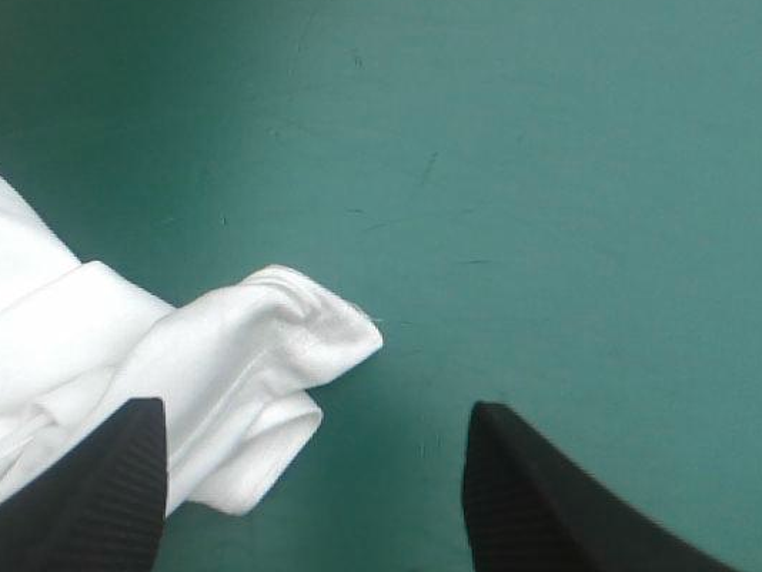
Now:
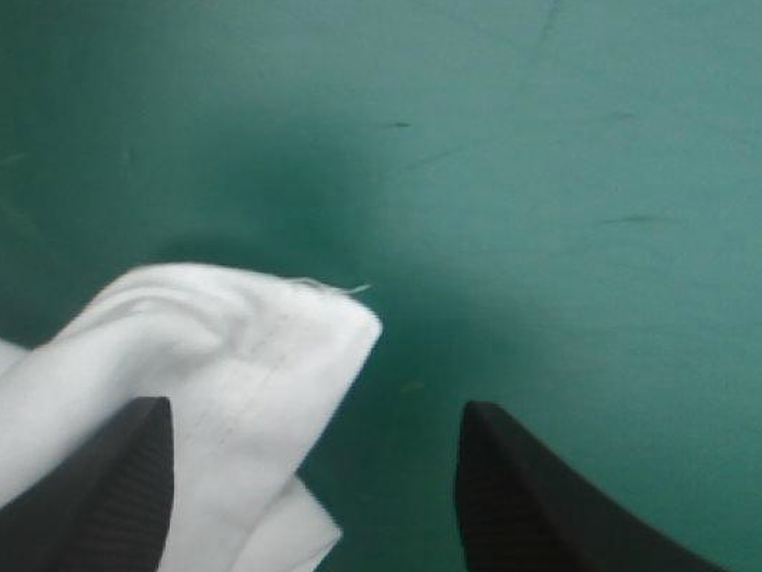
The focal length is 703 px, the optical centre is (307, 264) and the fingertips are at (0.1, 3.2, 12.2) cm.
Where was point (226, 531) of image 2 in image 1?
[265, 393]
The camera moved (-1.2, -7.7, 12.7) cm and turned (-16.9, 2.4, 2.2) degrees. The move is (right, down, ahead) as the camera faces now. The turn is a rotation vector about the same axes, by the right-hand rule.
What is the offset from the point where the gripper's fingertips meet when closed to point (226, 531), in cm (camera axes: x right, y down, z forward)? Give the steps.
In image 1: (265, 393)
Lens distortion: small
With the camera's turn undone = (265, 393) rotated by (16.9, -2.4, -2.2) degrees = (237, 186)
Shift in y = 186 − 531 = -345 px
Pixels from centre = 186 − 264 = -78 px
Depth = (focal length × move down − pixels from centre × move ahead) ÷ shift = (703 × (-7.7) − (-78) × 12.7) ÷ (-345) = (-5413.1 − (-990.6)) ÷ (-345) = -4422.5 ÷ (-345) = 12.8 cm
Right of the camera = (x − centre x) × depth ÷ focal length = (226 − 307) × 12.8 ÷ 703 = -1.5 cm
Down from the camera = (y − centre y) × depth ÷ focal length = (531 − 264) × 12.8 ÷ 703 = 4.9 cm
Offset = (right, down, depth) − fingertips = (-1.5, 4.9, 12.8) − (0.1, 3.2, 12.2) = (-1.6, 1.7, 0.6) cm
Between the fingers? maybe
